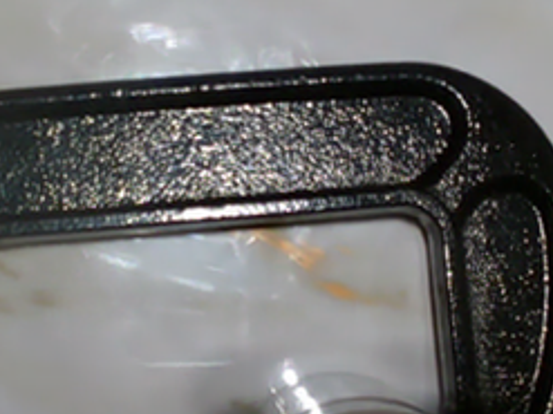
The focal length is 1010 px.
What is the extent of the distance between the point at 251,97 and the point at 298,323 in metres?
0.072

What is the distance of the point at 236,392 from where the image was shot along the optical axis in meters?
0.314

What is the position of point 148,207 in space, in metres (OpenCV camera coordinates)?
(-0.038, 0.000, 0.303)

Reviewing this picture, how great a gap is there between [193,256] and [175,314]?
19 mm

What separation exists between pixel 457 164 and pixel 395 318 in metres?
0.052

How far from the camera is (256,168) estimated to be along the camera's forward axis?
306mm

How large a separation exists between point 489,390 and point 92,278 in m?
0.125

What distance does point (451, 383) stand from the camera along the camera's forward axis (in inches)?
12.16

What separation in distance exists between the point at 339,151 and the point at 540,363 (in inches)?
3.39

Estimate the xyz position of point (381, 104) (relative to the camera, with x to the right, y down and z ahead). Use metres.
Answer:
(0.031, -0.031, 0.309)

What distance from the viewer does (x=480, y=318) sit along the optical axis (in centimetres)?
30.6

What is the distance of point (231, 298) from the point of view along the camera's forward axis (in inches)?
12.41

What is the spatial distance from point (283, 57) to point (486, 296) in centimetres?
9.6

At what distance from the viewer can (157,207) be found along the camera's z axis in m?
0.303

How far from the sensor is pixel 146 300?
31.3 cm

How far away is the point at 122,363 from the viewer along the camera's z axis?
12.26 inches

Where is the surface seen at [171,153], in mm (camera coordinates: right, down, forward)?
(-32, -16, 304)

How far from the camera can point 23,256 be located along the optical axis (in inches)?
12.25
